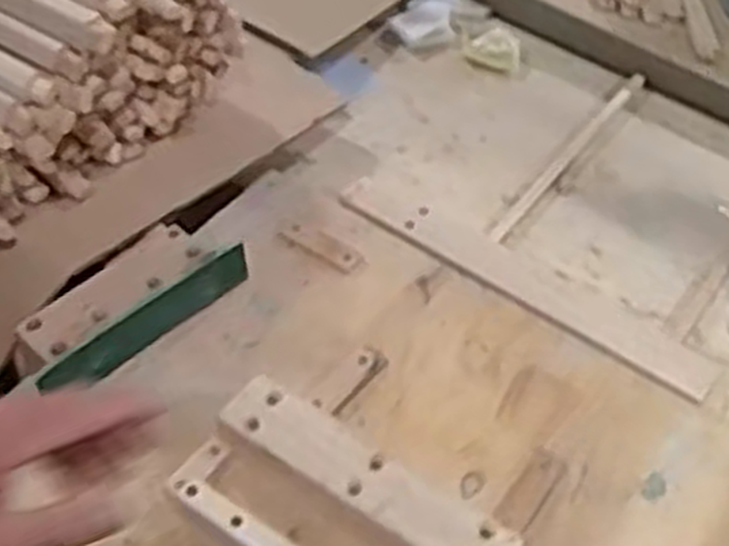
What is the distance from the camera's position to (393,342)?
92.3cm

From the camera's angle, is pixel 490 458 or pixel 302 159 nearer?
pixel 490 458

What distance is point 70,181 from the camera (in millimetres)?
937

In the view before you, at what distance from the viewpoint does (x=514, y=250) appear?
1043 mm

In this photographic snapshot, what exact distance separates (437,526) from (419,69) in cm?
62.7

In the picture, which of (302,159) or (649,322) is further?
(302,159)

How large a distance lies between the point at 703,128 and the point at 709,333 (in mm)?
294

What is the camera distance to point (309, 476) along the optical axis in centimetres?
79.6

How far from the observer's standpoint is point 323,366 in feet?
2.948

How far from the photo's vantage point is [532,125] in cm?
117.1

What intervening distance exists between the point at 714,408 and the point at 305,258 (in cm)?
39.4

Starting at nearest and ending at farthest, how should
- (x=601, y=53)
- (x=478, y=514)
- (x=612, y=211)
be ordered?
(x=478, y=514) → (x=612, y=211) → (x=601, y=53)

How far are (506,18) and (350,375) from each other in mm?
593

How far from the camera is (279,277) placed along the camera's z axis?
3.168ft

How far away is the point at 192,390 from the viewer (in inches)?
34.74

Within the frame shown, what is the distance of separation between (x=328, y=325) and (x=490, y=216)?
240 millimetres

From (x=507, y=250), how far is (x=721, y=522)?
1.109ft

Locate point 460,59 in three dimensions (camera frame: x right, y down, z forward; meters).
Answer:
(0.115, -0.257, 1.246)

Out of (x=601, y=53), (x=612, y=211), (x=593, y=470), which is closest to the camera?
(x=593, y=470)

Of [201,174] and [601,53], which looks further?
[601,53]

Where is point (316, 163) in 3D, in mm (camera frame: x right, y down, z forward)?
(-51, -117, 1112)

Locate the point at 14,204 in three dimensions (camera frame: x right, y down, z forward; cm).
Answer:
(-30.2, -5.9, 90.5)

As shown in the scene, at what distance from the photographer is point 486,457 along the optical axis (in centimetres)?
86.7
